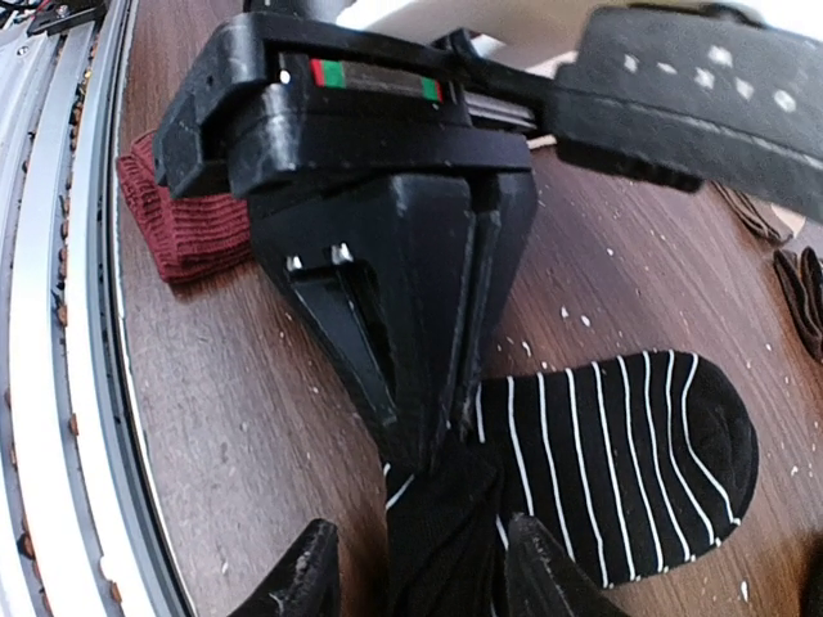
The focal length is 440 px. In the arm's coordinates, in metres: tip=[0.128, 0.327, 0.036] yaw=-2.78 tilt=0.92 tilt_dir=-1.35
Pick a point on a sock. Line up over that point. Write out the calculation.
Sock: pixel (635, 507)
Going straight down, the gripper lands at: (415, 538)
Gap right in the picture ≈ 0.079 m
Gap up in the picture ≈ 0.002 m
Picture right, in the arm's axes = (cos(yaw), sin(yaw)) = (cos(-2.78), sin(-2.78)) = (-0.935, -0.354)
Picture up, in the arm's axes = (-sin(yaw), cos(yaw)) = (0.354, -0.935)
Move = gap right × picture right + gap up × picture up = 0.079 × (-0.935, -0.354) + 0.002 × (0.354, -0.935) = (-0.073, -0.030) m
Target = tip + move = (0.128, 0.327) + (-0.073, -0.030) = (0.055, 0.297) m
Length of the move = √((-0.073)² + (-0.030)²) = 0.079 m
Lined up to begin with (within 0.02 m)? 0.079 ≥ 0.02, so no
